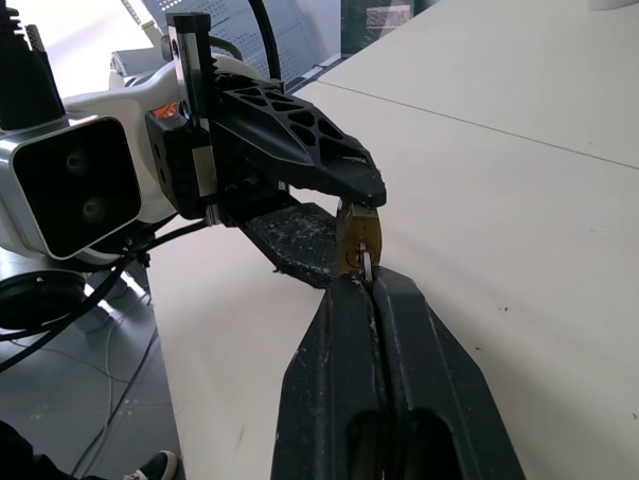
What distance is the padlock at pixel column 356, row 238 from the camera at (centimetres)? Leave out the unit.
10.8

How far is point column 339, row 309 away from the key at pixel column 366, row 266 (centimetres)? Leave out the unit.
1.8

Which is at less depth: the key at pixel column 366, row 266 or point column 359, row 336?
point column 359, row 336

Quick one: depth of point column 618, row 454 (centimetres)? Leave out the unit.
17.2

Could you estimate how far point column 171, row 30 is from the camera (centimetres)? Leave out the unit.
13.2

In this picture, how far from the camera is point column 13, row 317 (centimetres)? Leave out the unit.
26.4

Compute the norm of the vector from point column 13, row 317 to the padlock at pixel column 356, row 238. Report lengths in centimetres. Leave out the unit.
26.3

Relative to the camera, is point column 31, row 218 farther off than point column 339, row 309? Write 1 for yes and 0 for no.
1

